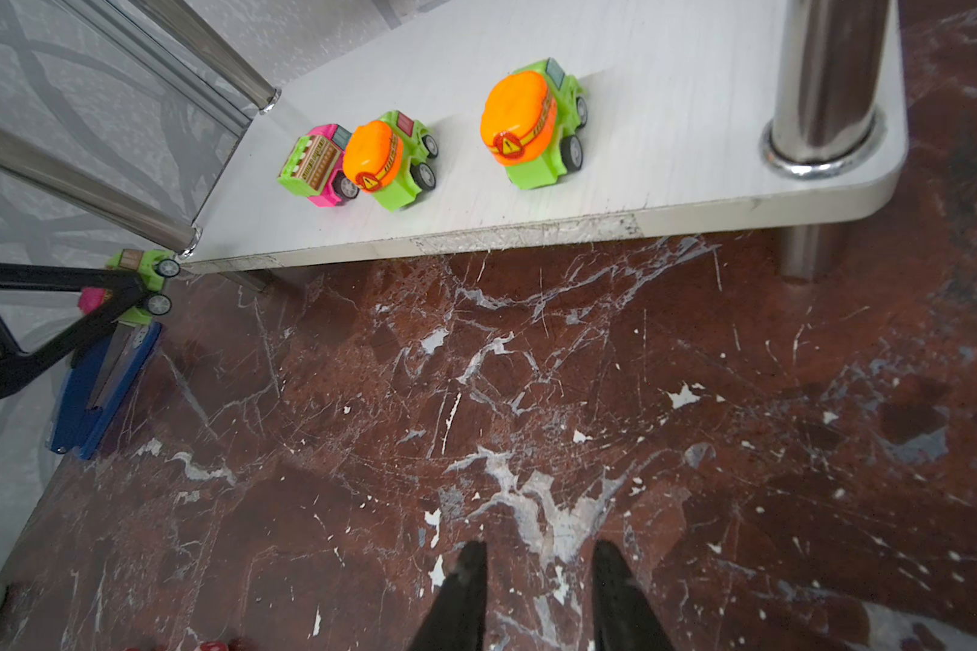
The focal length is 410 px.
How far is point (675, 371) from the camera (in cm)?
18.4
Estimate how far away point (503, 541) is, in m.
0.192
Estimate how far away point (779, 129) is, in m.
0.123
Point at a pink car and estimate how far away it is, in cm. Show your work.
Pixel: (313, 175)
Edge pixels: (310, 199), (347, 130)
Apparent size = √((347 - 310)² + (199 - 130)²) = 78 px
Real size ≈ 4.6 cm
Depth = focal length × real size / apparent size = 410 × 4.6 / 78 = 24.2 cm
